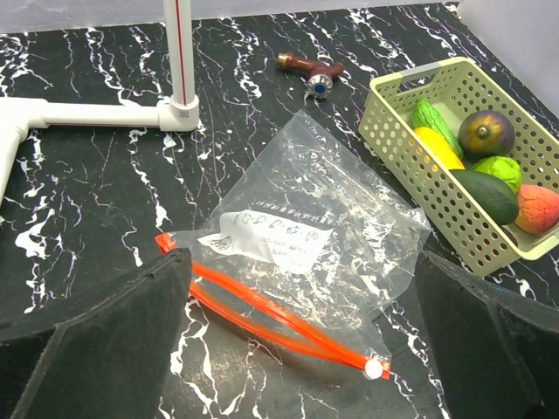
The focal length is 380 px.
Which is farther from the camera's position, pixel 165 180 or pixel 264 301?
pixel 165 180

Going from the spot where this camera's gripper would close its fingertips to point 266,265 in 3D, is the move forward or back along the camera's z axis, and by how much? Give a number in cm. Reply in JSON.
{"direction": "forward", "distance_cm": 17.2}

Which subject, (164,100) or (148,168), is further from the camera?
(164,100)

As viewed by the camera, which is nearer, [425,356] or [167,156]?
[425,356]

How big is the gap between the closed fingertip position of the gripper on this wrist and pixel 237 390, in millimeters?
252

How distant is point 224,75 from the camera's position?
580 mm

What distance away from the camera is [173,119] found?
0.481m

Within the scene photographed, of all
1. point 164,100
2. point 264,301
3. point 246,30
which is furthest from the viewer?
point 246,30

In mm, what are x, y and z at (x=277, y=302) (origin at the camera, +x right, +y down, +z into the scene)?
(-1, 76, 308)

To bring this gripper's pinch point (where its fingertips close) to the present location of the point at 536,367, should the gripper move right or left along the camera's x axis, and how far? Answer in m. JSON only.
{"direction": "right", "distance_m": 0.040}

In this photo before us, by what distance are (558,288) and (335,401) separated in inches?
13.29

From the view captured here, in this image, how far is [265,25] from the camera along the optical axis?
2.196 ft

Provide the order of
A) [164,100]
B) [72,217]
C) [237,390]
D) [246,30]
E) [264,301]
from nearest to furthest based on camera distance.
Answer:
[264,301] → [237,390] → [72,217] → [164,100] → [246,30]

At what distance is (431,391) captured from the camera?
37.0 cm

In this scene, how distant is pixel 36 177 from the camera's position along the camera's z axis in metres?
0.438

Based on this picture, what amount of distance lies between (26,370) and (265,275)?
0.830 feet

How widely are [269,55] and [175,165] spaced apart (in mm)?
273

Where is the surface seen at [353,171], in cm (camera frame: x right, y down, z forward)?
(9.2, -4.7, 46.1)

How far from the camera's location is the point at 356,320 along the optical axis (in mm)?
332

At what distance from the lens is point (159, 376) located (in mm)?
122

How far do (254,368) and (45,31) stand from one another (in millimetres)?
558

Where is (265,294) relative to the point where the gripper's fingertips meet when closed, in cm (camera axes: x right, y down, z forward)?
(-1.9, 5.0, 15.9)

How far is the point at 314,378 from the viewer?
1.189ft

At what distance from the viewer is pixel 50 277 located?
1.250 ft

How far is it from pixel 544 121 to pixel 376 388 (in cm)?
59.1

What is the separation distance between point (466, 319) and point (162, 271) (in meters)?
0.092

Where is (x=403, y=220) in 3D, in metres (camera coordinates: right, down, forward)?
(0.143, 0.013, 0.427)
